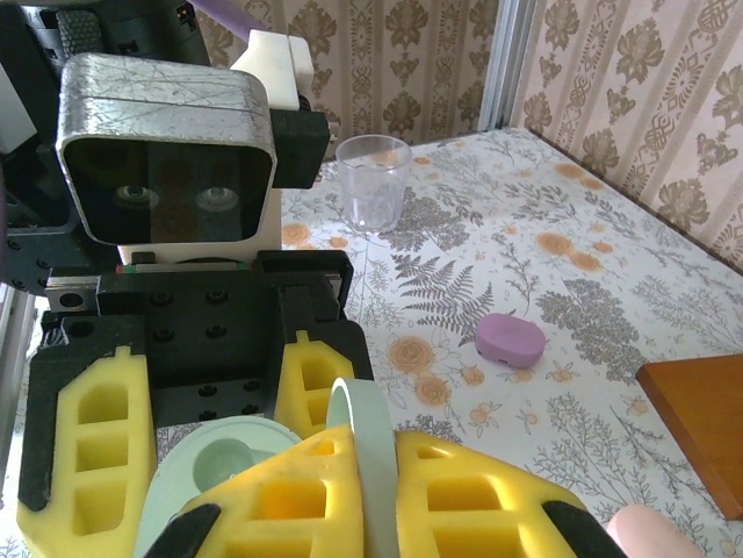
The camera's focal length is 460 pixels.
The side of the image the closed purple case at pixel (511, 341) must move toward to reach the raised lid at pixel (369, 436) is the left.
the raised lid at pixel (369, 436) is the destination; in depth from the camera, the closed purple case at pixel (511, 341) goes closer
